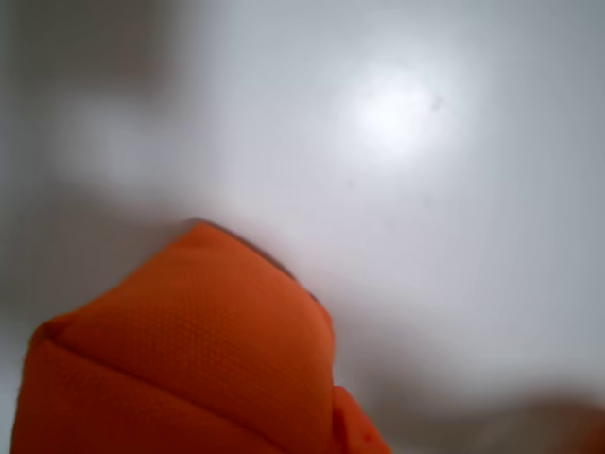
If I drew a straight line from point 136,45 to point 76,107, how long would it be? I need it in inches. Number only. Answer: 1.0
I'd like the distance from the camera to point 379,93. I need it in inches. Number only. Answer: 3.8
How far off is point 553,344 from point 560,70? I need it in inches. Number only. Answer: 4.3
what's the real distance point 379,93 to point 45,125
I need it in inches. Number only. Answer: 3.8
Looking at this photo, would you say point 560,70 is nearer to the camera than point 553,344? (Y/N) Answer: Y
ok so point 136,45 and point 403,171, which one is further away from the camera in this shot Answer: point 403,171
